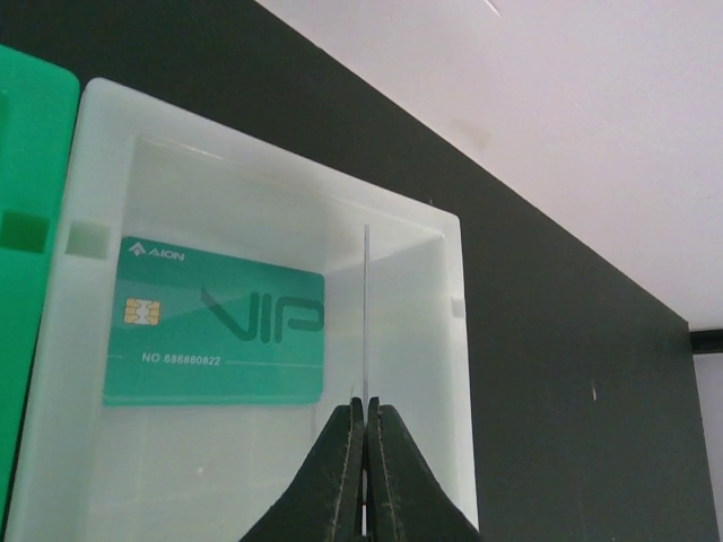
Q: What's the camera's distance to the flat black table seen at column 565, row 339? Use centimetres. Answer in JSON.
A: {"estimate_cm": 36.0}
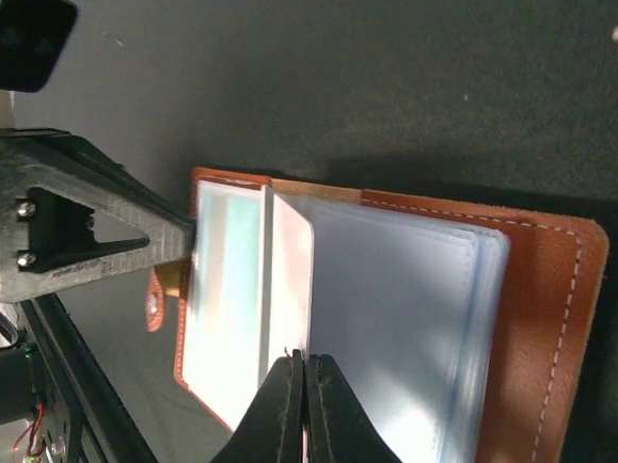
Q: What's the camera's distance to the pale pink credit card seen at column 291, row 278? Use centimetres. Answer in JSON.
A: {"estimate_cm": 12.5}
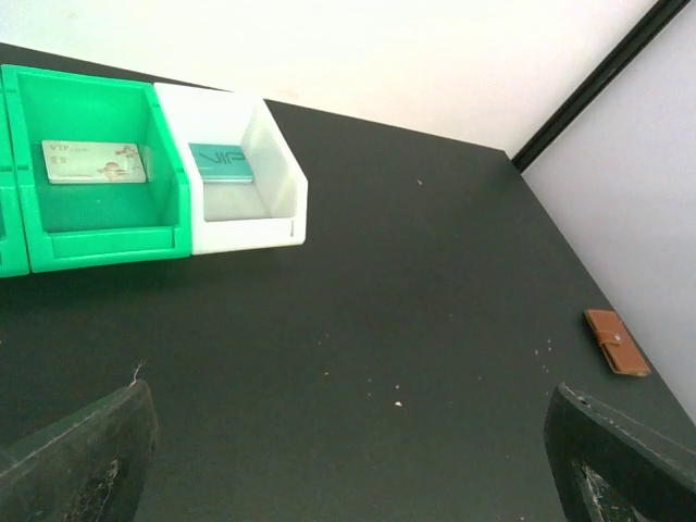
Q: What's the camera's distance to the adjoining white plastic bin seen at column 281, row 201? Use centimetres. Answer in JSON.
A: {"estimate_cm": 47.0}
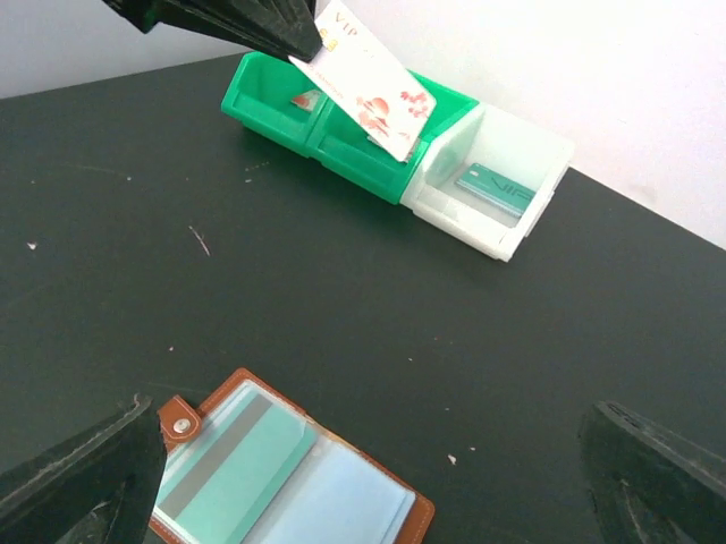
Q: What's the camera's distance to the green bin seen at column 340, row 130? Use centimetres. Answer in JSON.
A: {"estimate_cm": 50.4}
